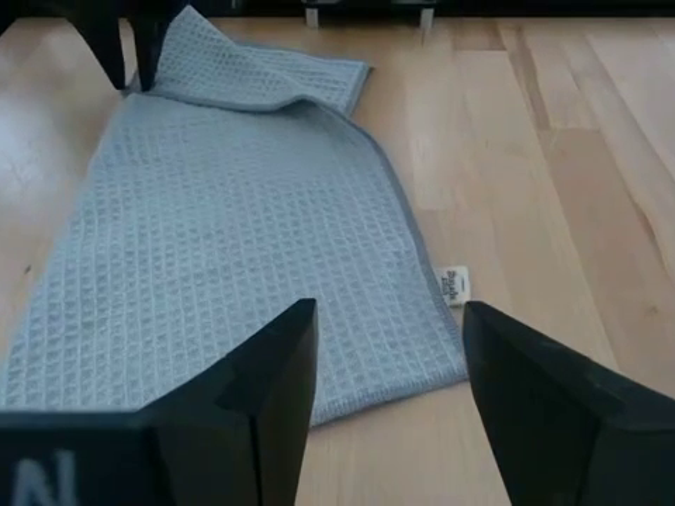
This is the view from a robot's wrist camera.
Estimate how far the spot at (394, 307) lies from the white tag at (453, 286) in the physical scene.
3.8 cm
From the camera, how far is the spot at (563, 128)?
33.8 cm
